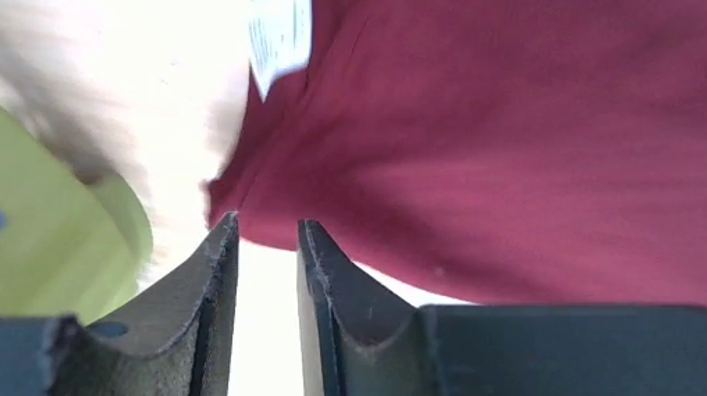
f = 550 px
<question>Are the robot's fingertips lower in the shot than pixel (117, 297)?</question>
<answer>No.</answer>
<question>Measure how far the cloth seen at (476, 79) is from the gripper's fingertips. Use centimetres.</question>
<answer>About 8.6 cm from the cloth seen at (476, 79).</answer>
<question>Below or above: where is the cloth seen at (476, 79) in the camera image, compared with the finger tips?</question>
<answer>The cloth seen at (476, 79) appears above the finger tips in the camera image.</answer>
